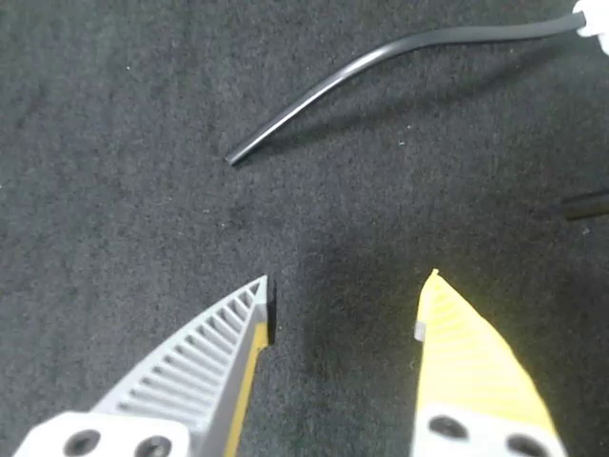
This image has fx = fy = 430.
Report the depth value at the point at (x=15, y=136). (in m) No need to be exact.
0.16 m.
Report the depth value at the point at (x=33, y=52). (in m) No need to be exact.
0.16 m.
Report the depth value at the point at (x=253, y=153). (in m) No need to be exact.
0.15 m.
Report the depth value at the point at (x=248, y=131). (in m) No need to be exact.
0.15 m.
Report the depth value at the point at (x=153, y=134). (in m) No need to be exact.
0.16 m.
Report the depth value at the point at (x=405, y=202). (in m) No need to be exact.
0.15 m.
